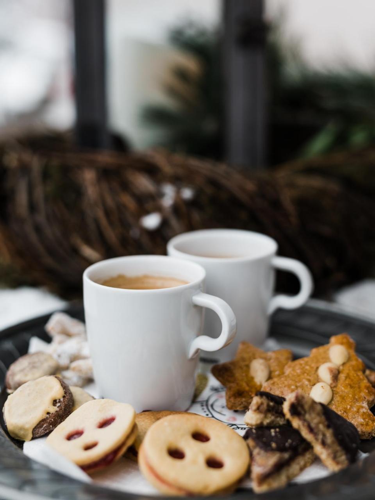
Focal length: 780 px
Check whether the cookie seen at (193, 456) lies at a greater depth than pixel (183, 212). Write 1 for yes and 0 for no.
0
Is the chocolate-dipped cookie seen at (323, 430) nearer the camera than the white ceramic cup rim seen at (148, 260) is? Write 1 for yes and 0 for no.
1
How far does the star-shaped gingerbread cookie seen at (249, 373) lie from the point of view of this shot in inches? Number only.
18.4
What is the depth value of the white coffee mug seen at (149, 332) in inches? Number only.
17.1
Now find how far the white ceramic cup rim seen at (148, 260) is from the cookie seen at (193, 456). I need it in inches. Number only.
5.9
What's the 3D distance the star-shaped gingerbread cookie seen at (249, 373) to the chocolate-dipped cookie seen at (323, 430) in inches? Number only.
3.3
